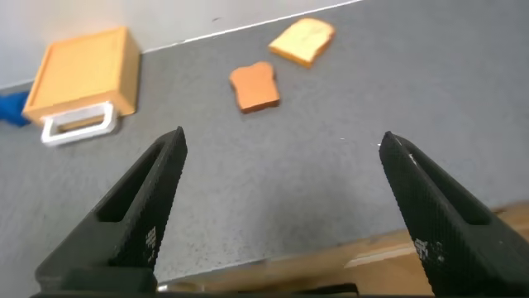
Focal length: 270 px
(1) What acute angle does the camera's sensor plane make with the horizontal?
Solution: ~31 degrees
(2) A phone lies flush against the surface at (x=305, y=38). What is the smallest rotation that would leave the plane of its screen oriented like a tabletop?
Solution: ~0 degrees
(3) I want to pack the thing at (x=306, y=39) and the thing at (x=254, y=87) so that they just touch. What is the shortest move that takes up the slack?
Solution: ~43mm
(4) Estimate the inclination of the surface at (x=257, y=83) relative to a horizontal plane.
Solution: ~2 degrees
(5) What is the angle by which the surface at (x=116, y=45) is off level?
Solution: ~2 degrees
